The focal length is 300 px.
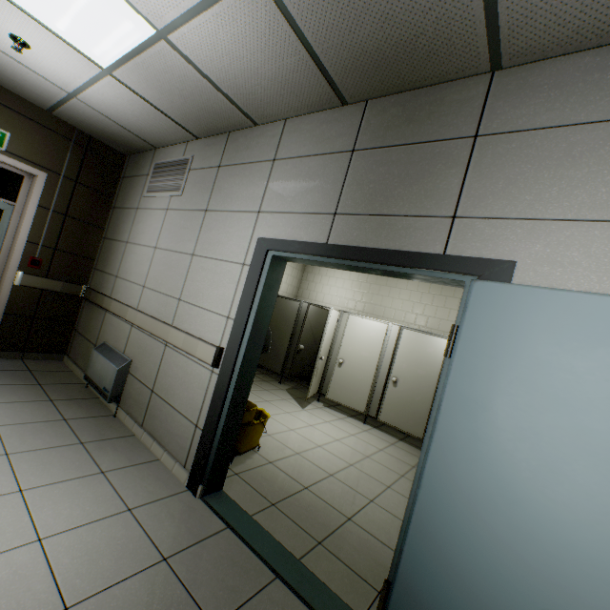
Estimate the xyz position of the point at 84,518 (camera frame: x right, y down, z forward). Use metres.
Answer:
(-1.43, 1.38, 1.97)

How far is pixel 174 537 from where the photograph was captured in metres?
2.03

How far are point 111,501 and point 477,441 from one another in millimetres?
2432

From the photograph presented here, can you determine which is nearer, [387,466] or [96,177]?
[387,466]

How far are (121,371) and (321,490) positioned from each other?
98.8 inches

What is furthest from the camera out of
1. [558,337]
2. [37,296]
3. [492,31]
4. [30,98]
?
[37,296]

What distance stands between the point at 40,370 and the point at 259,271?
12.0 feet

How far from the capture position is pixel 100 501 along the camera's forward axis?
7.04ft

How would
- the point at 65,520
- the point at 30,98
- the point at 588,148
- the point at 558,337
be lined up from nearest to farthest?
1. the point at 558,337
2. the point at 588,148
3. the point at 65,520
4. the point at 30,98

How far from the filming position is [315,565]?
6.95 feet

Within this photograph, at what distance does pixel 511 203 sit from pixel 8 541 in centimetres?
328

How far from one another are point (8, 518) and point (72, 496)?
0.35 m

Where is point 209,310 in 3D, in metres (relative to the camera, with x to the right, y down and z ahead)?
(-0.90, 0.05, 2.86)

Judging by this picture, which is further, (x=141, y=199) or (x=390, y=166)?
(x=141, y=199)

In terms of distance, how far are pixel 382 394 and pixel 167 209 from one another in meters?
4.58

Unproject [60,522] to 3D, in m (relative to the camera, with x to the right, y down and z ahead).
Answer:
(-1.52, 1.35, 1.90)

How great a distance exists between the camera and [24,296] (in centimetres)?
415

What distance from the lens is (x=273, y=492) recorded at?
2820 mm

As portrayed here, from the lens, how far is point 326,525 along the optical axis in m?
2.57

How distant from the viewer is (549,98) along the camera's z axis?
5.17ft

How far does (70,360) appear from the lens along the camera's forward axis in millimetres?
4484

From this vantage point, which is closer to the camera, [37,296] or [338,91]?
[338,91]

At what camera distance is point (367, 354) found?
5867 mm
